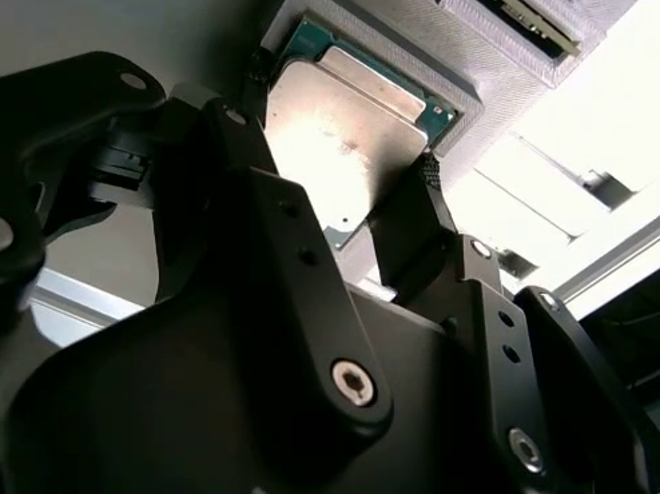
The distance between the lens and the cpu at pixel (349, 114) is 14.1 centimeters.
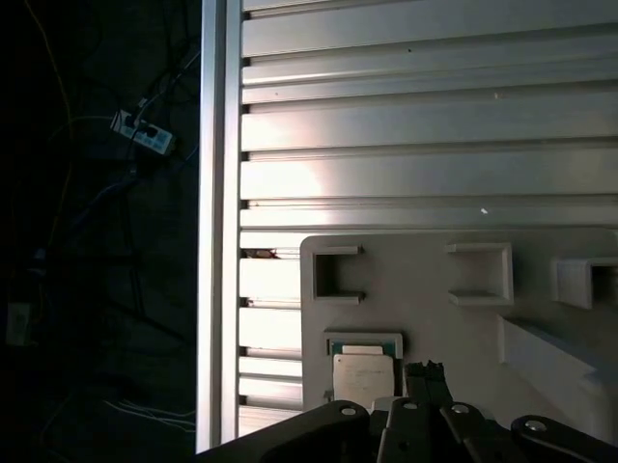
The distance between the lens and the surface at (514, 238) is 25.6 centimeters.
